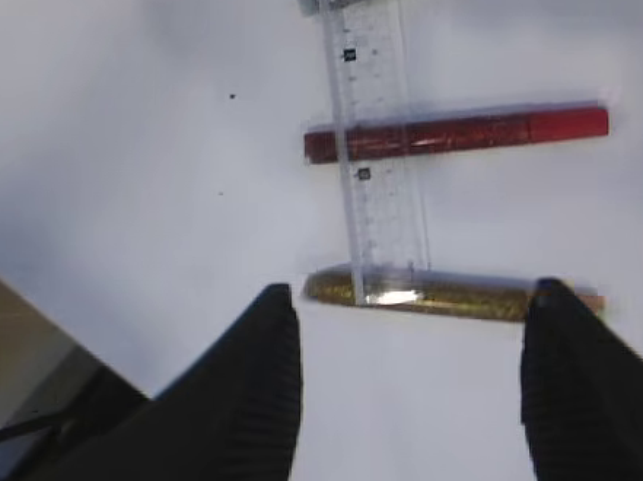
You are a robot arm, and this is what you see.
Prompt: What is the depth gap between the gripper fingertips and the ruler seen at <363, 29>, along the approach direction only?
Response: ~202 mm

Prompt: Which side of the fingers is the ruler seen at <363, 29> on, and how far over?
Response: left: 15 mm

